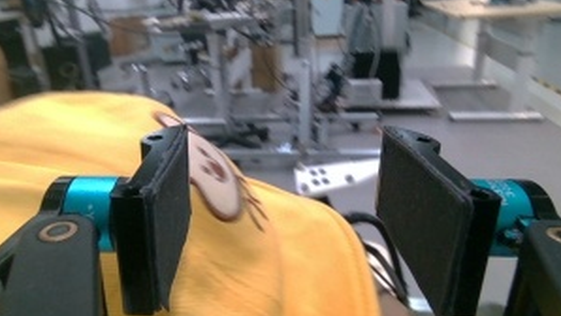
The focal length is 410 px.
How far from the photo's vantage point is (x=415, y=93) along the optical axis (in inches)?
119.84

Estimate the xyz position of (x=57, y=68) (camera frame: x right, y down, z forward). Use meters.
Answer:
(-2.032, -0.813, 3.517)

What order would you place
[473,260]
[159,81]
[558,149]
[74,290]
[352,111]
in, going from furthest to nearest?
[159,81] > [352,111] > [558,149] > [473,260] > [74,290]

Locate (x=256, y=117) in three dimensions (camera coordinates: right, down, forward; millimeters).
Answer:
(-160, -268, 2684)

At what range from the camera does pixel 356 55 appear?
291.2cm

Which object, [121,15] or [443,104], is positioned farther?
[121,15]

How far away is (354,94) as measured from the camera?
2767mm

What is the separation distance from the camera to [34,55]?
352.5 cm

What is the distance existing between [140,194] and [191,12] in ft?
7.613

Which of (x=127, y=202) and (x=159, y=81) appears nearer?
(x=127, y=202)

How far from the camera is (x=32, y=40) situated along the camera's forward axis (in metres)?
3.504

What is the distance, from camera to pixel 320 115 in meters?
2.530

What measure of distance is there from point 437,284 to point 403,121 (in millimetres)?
2879

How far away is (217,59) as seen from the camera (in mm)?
2356

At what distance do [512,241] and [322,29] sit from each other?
4568 millimetres

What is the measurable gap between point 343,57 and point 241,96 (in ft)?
2.791

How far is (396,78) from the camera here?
2901 mm

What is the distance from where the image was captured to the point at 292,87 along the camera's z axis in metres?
3.365

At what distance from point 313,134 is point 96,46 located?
2.504 m

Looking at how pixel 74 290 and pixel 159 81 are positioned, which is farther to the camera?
pixel 159 81

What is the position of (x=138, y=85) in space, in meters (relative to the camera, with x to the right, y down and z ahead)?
(-1.230, -0.626, 3.415)

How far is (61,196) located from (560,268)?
0.269 feet

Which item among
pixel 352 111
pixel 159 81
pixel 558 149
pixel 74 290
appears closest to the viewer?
pixel 74 290
